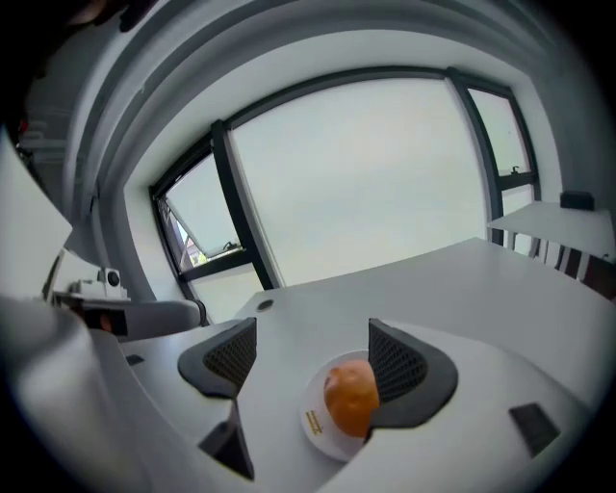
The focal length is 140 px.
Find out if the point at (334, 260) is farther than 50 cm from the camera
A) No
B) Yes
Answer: B)
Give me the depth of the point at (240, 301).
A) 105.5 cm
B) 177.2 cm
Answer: A)
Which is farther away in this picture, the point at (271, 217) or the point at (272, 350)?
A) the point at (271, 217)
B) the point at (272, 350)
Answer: A)
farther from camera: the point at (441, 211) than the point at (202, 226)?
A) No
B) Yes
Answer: A)
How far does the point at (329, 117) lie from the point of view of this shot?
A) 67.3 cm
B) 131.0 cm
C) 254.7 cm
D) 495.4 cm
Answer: A)
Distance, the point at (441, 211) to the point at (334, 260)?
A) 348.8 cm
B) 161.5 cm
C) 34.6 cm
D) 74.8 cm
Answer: D)
